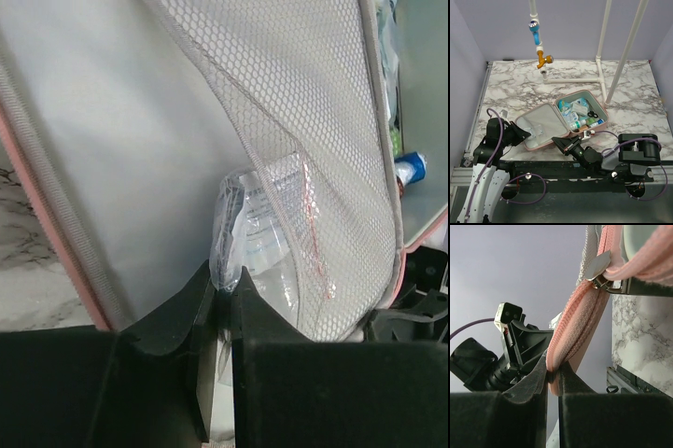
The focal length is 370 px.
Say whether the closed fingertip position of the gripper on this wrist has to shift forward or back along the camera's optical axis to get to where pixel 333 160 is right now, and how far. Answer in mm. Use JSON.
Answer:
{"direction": "forward", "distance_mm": 48}

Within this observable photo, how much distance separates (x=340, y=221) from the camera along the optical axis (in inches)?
7.94

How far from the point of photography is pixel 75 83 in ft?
0.472

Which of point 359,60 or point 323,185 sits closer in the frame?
point 323,185

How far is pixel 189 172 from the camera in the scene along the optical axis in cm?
16.9

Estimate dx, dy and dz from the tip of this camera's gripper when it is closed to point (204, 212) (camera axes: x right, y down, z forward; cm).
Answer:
(-0.8, -2.6, 2.1)

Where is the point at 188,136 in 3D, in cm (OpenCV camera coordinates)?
(-1.7, -4.1, 17.1)

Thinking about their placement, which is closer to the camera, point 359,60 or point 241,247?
point 241,247

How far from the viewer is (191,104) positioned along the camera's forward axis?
0.170 m

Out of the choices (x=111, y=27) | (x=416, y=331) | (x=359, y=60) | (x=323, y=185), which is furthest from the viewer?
(x=416, y=331)

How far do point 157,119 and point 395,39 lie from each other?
1.289 feet

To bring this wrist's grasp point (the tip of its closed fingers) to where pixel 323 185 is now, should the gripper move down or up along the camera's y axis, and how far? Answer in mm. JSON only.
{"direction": "up", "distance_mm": 41}

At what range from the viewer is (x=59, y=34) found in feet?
0.462

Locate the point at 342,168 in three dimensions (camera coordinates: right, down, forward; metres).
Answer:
(0.066, -0.031, 0.203)

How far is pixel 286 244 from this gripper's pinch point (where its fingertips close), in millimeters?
37

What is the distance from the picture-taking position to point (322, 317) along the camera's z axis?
0.621 ft

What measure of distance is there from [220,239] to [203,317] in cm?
4.5

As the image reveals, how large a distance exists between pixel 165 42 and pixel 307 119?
0.249ft

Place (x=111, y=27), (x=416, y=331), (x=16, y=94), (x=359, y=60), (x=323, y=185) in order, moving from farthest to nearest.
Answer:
(x=416, y=331)
(x=359, y=60)
(x=323, y=185)
(x=111, y=27)
(x=16, y=94)

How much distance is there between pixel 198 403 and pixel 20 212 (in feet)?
0.611

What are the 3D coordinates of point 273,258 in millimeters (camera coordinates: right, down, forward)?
(23, 15, 164)

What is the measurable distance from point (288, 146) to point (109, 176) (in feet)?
0.272

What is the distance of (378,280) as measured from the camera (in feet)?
0.755

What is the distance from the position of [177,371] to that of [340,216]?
15.8 cm

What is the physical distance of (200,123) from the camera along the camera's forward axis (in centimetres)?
17.3

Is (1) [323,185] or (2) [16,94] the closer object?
(2) [16,94]

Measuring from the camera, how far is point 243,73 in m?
0.162
